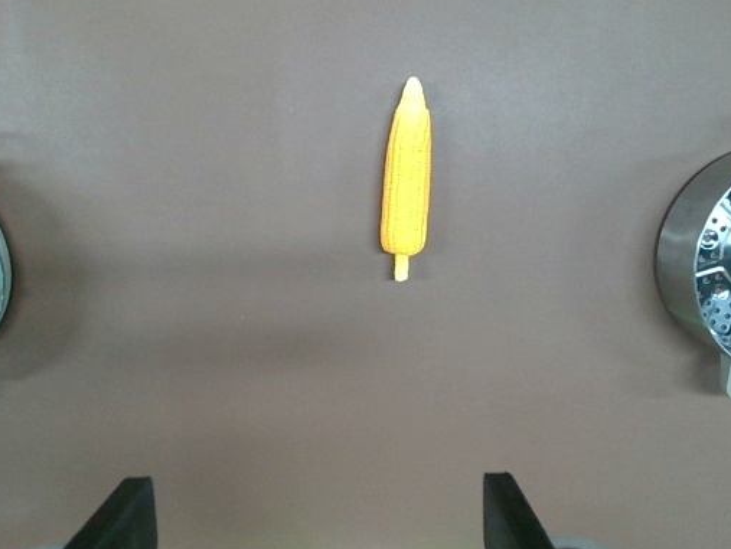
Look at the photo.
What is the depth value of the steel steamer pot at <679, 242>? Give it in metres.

The steel steamer pot at <679, 242> sits about 0.582 metres away.

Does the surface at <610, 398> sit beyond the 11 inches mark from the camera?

yes

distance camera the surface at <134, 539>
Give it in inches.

Estimated at 5.3 inches.

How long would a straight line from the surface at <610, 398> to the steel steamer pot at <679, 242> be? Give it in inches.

I get 7.8 inches.

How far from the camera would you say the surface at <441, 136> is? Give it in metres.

Roughly 0.603 metres.

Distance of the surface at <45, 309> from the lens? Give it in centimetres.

Depth: 65.4 centimetres.

